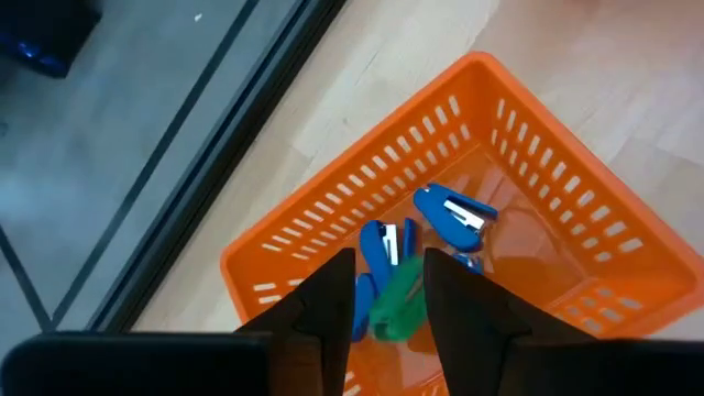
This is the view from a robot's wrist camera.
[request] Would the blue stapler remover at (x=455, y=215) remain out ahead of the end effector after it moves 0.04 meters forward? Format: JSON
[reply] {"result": true}
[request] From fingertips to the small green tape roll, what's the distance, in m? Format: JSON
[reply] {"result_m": 0.068}
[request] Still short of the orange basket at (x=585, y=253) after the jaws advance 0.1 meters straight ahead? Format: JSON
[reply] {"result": false}
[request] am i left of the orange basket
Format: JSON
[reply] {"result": true}
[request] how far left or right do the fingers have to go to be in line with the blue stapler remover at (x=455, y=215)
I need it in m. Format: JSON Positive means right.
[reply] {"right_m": 0.038}
